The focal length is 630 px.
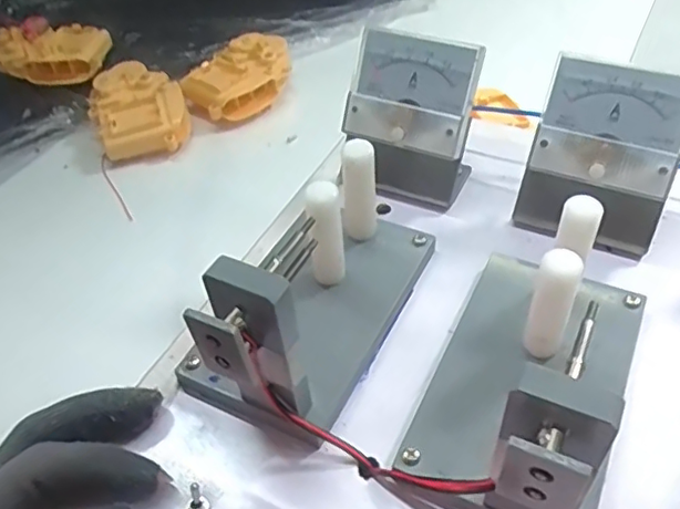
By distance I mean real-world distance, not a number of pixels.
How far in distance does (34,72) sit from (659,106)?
0.481 meters

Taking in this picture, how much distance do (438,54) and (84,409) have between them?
22.7 centimetres

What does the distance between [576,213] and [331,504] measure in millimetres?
144

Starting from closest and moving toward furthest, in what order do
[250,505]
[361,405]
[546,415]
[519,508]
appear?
[546,415] < [519,508] < [250,505] < [361,405]

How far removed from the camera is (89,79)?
1.675ft

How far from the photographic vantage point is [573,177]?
0.978 ft

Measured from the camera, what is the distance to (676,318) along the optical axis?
27.6 centimetres

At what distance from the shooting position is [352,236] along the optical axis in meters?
0.304

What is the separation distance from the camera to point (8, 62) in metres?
0.518

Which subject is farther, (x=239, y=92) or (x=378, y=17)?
(x=378, y=17)

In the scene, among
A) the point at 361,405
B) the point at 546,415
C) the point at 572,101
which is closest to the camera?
the point at 546,415

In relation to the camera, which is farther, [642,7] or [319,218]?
[642,7]

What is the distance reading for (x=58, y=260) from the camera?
50.4 centimetres

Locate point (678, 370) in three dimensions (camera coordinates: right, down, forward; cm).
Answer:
(13.8, 4.7, 25.6)

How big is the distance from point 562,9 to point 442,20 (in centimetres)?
12.4

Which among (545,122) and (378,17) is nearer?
(545,122)

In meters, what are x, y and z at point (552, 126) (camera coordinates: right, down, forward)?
(0.101, -0.061, 0.298)

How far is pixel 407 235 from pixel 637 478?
14.3cm

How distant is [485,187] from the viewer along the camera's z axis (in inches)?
13.67

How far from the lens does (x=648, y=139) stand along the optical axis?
0.931 ft

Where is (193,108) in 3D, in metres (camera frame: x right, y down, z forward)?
(-0.125, -0.124, 0.536)

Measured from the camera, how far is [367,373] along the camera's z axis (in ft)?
0.874

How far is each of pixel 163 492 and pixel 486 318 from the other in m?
0.147
